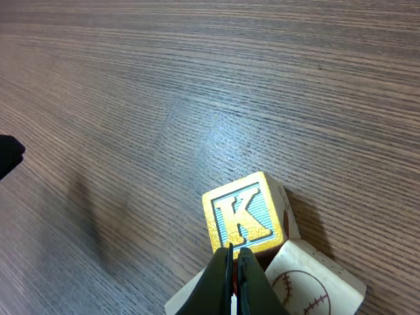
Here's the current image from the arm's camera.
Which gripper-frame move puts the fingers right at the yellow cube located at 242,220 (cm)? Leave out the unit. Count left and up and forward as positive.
[-0.3, +0.3, +1.9]
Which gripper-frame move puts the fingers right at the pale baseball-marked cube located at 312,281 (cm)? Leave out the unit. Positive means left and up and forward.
[-2.6, -0.7, -0.3]
